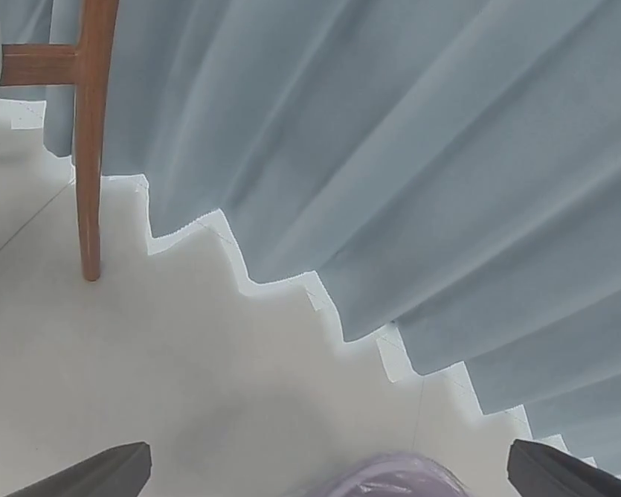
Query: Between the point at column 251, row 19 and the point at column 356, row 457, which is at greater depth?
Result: The point at column 356, row 457.
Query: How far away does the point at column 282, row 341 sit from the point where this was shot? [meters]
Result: 0.675 m.
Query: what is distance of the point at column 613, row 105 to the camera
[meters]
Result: 0.322 m.
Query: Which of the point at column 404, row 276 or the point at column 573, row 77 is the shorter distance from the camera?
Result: The point at column 573, row 77.
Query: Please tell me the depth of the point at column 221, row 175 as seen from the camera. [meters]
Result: 0.574 m.
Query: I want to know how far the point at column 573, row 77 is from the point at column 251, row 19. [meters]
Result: 0.348 m.
